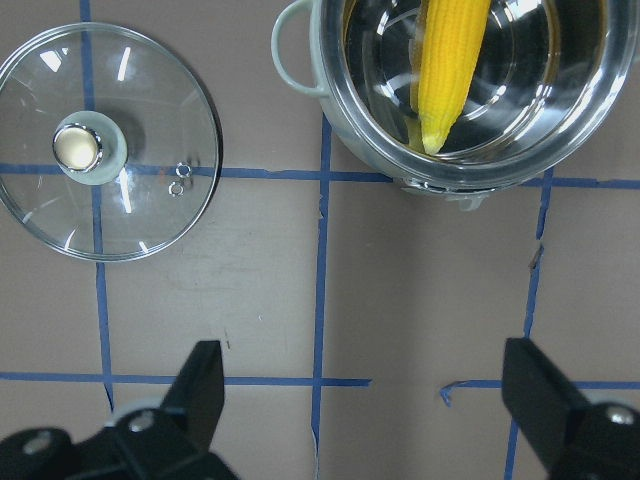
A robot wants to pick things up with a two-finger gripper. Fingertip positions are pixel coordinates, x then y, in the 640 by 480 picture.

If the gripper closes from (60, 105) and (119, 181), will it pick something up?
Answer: Yes

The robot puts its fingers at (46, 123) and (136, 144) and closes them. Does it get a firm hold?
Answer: Yes

